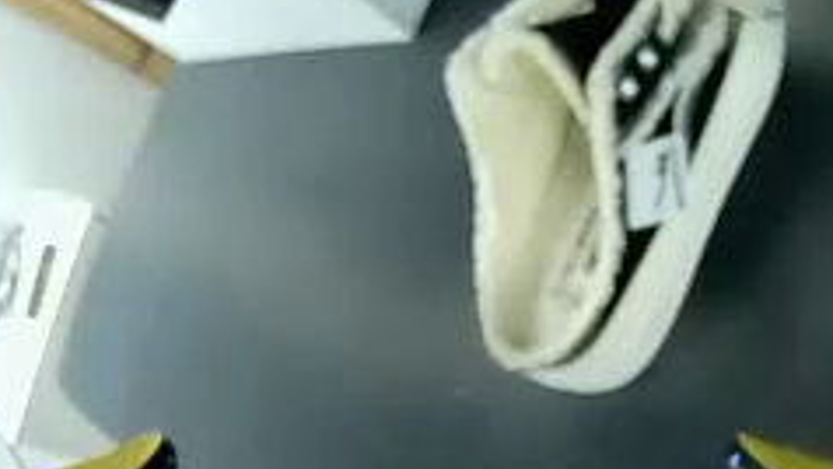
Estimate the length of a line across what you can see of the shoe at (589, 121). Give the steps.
Physical span ≈ 13.9 cm
Endpoints: (448, 59), (733, 185)
Span in the image = √((733 - 448)² + (185 - 59)²) = 312 px
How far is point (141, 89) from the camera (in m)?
1.532
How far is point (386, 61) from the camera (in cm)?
53.7
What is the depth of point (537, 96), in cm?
33.0
